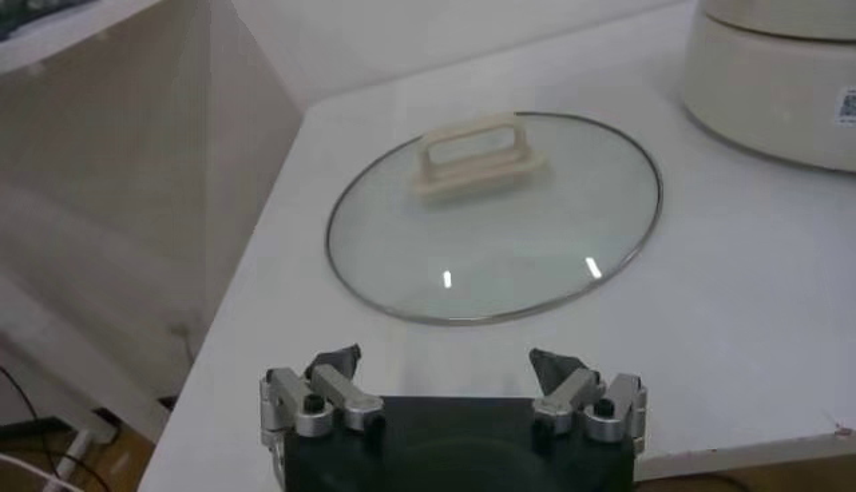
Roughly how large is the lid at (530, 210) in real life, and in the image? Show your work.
Actual size ≈ 27.1 cm
Opposite edges: (329, 259), (659, 179)
Apparent size = √((659 - 329)² + (259 - 179)²) = 340 px
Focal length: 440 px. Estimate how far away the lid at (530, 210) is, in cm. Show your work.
Distance from the camera = focal length × actual size / apparent size = 440 × 27.1 / 340 = 35.1 cm
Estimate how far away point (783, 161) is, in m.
0.32
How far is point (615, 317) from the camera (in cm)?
26.4
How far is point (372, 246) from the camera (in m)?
0.37
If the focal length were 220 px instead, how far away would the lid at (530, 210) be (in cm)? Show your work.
Distance from the camera = focal length × actual size / apparent size = 220 × 27.1 / 340 = 17.5 cm
